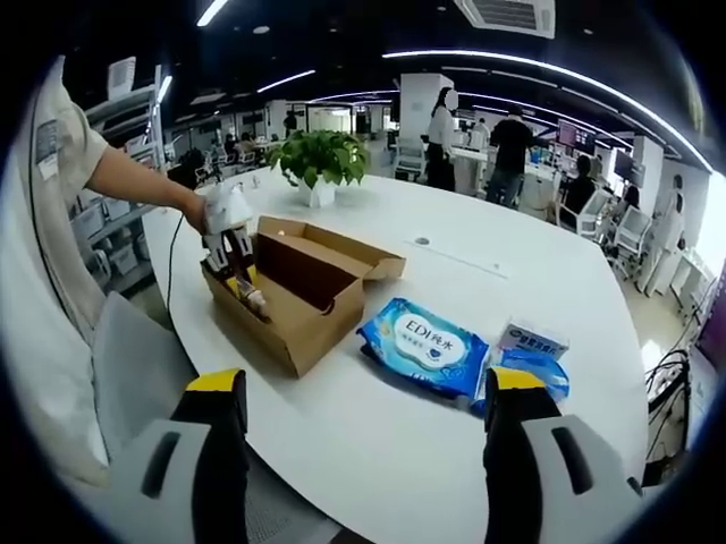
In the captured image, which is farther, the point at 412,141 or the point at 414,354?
the point at 412,141

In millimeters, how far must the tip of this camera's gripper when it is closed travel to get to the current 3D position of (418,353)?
195

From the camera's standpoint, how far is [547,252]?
1.976 feet

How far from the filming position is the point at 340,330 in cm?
35.2

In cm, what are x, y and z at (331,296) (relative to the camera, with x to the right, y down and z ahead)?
(-5.6, 4.9, 40.9)

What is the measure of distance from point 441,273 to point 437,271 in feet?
0.040

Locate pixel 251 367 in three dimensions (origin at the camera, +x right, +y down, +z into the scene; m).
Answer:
(-0.172, 0.152, 0.313)

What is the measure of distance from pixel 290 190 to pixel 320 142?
43.4 centimetres

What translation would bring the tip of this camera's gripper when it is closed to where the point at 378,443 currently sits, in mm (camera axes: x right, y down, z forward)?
(6, 154, 101)

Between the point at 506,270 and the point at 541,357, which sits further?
the point at 506,270

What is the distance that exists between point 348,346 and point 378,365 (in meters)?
0.057

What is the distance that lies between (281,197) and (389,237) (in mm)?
604

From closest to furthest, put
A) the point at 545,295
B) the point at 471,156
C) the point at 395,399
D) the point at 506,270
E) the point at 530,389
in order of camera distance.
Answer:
the point at 530,389 → the point at 395,399 → the point at 545,295 → the point at 506,270 → the point at 471,156

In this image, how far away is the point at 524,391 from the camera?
0.073m

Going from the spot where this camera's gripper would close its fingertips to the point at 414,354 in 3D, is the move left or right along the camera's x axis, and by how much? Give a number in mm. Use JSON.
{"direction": "right", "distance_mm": 57}

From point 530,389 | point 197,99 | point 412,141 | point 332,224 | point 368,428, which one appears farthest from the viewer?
point 197,99

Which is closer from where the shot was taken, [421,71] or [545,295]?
[545,295]

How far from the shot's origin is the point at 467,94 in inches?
181.56

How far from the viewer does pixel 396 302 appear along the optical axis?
1.245 feet

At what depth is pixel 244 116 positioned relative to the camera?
5073mm

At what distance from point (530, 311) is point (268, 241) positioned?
56.9 cm

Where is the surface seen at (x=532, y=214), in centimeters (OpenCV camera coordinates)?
(208.9, -66.2, 237.2)

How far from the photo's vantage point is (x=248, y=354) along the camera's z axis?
0.333m

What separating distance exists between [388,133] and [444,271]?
585.4 cm

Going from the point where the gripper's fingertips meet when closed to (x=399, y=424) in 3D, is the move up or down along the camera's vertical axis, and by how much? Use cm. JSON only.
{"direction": "down", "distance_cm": 14.0}

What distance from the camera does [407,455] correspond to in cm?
21.3

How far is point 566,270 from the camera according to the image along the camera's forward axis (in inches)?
20.39
